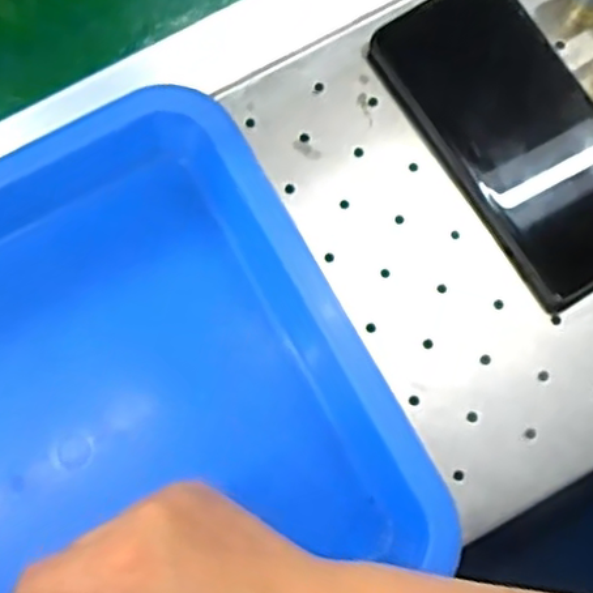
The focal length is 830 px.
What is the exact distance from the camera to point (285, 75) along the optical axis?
0.422 meters

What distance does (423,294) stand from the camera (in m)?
0.403

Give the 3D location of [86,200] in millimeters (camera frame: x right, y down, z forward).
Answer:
(-100, -46, 388)

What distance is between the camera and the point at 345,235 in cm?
40.6

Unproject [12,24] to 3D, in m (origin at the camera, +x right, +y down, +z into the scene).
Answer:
(-0.154, -0.147, 0.440)

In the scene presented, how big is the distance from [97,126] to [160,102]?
0.031 meters

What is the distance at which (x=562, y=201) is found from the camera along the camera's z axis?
413 mm

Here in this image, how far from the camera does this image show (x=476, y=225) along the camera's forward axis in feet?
1.350

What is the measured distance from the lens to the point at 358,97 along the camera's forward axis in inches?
16.58

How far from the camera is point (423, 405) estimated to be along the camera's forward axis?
39.3 cm

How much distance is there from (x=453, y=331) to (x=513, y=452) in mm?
62

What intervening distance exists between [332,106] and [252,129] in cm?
4.2

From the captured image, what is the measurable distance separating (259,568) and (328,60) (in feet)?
0.851

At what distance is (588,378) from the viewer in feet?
1.318

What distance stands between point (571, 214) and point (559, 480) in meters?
0.126

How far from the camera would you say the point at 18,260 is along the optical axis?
0.393 m

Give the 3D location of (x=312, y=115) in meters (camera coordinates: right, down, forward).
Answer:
(0.007, -0.090, 0.418)
